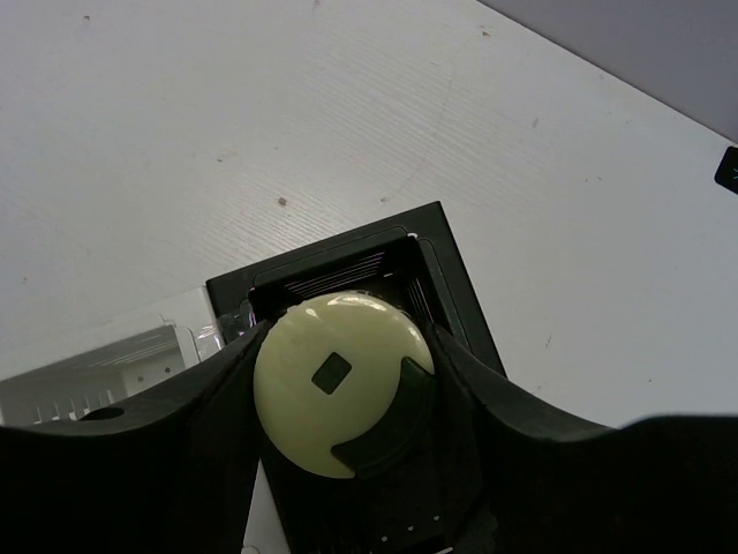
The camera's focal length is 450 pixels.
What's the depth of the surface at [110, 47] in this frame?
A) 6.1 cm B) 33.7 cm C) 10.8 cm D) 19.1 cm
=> B) 33.7 cm
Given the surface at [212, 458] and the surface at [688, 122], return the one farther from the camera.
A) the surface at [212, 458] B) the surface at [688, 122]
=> B) the surface at [688, 122]
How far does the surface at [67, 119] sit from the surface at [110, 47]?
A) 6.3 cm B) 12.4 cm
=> A) 6.3 cm
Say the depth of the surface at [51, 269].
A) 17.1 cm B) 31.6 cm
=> B) 31.6 cm
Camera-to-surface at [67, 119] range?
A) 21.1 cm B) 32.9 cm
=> B) 32.9 cm
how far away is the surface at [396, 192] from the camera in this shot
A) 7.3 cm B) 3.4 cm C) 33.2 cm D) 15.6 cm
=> C) 33.2 cm
